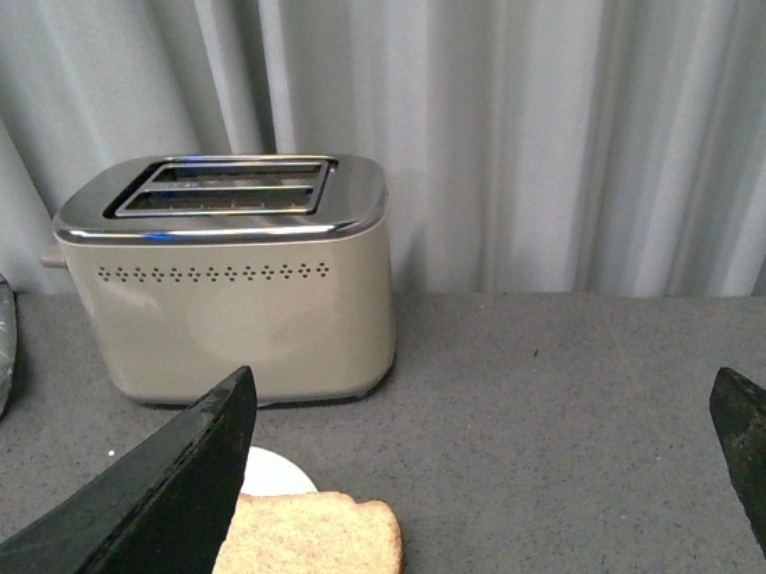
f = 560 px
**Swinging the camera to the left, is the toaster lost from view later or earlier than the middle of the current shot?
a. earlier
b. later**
b. later

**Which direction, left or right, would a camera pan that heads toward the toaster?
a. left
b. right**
a. left

